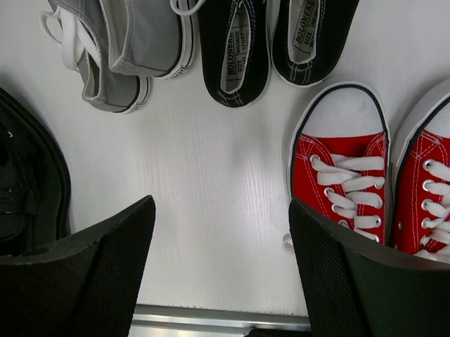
- Looking from the gripper camera, is the black loafer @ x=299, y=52 or the red sneaker @ x=339, y=145 the one closer to the fingertips?
= red sneaker
- Horizontally, does moving the gripper right lead away from the grey sneaker @ x=150, y=40?
= yes
- Relative to the photo, should the red sneaker @ x=339, y=145 be pushed down or up so it arrives at the grey sneaker @ x=150, y=40?
= up
- Will the fingertips go beyond the grey sneaker @ x=150, y=40 if the gripper is pushed forward 0.08 meters?
= no
